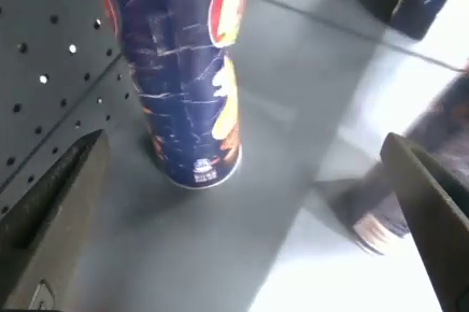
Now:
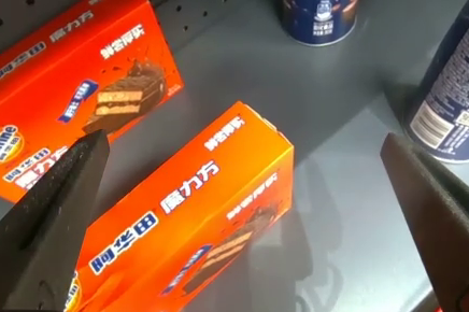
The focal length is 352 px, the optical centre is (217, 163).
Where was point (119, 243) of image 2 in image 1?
out of view
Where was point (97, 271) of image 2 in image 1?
out of view
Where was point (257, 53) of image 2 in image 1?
[135, 217]
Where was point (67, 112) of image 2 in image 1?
out of view
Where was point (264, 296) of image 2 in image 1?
out of view
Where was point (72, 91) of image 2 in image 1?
out of view
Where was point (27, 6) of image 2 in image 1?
out of view
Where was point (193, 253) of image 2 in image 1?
out of view
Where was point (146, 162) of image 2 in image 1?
out of view
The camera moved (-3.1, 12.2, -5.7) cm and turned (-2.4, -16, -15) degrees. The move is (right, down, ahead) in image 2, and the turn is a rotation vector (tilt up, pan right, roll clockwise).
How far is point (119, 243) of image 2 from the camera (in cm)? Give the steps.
Match in image 1: out of view, so can't triangulate
Estimated depth ≈ 16.4 cm
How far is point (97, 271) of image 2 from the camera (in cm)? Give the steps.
Match in image 1: out of view, so can't triangulate
Estimated depth ≈ 16.0 cm
